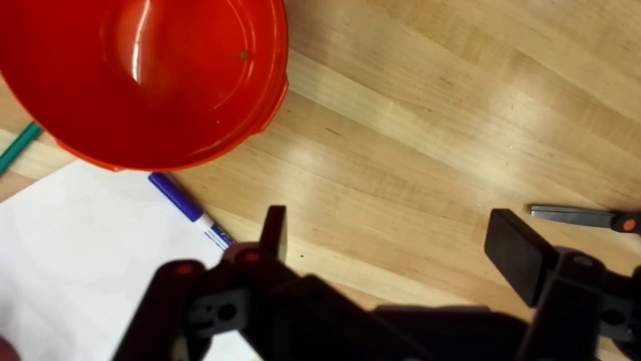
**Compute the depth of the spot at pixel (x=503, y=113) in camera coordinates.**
12.1 inches

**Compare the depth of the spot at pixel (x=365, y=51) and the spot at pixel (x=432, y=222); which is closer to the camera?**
the spot at pixel (x=365, y=51)

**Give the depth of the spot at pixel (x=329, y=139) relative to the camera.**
11.3 inches

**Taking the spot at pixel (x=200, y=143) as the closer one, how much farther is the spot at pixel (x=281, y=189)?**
2.9 inches

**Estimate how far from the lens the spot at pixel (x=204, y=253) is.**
11.5 inches

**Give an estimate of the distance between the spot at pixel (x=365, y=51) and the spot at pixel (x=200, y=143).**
5.5 inches

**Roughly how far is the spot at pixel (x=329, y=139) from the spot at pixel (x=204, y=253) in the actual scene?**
5.3 inches

